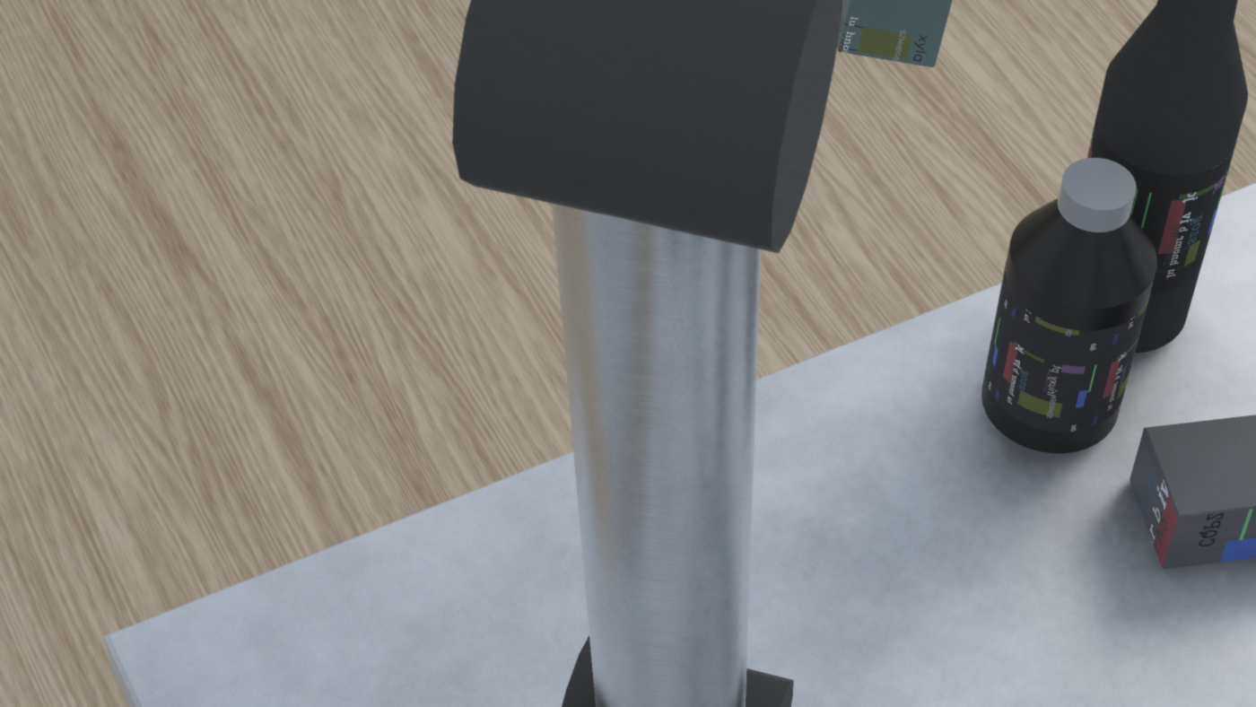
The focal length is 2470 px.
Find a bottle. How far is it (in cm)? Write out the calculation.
Position in the image: (1069, 313)
Edge pixels: (1001, 287), (1142, 322)
Size in pixels = sqrt((1142 - 1001)**2 + (322 - 287)**2) = 145 px
Physical size ~ 6.0 cm
Depth = focal length * physical size / size in pixels = 2470 * 6.0 / 145 = 102.2 cm
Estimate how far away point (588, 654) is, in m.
0.850
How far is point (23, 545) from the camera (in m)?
2.049
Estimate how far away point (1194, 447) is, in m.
1.046
